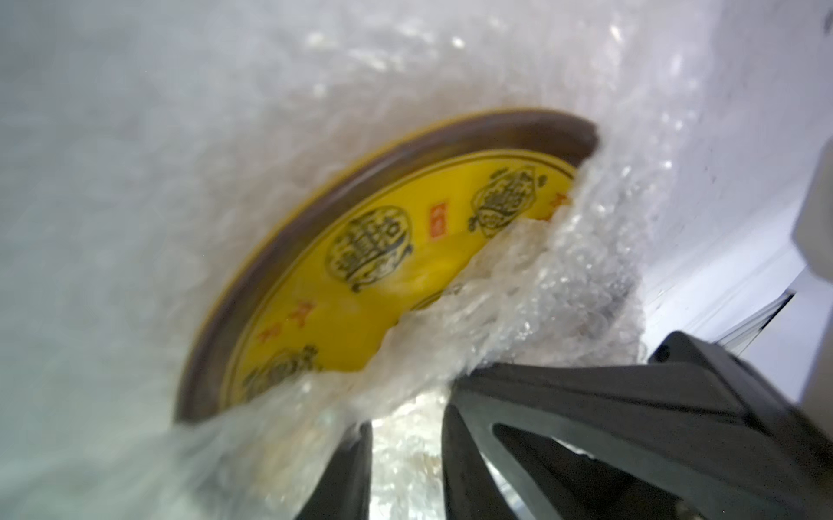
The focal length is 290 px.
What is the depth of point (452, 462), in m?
0.07
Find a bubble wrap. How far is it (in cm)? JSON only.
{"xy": [296, 91], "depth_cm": 5.2}
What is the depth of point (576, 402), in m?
0.08
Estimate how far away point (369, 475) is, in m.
0.08
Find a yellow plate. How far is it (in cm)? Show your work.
Location: (371, 250)
Edge pixels: (175, 413), (551, 111)
Apparent size = √((551 − 175)² + (413 − 111)²) = 482 px
Real size ≈ 11.8 cm
Depth = focal length × real size ÷ apparent size = 290 × 11.8 ÷ 482 = 7.1 cm
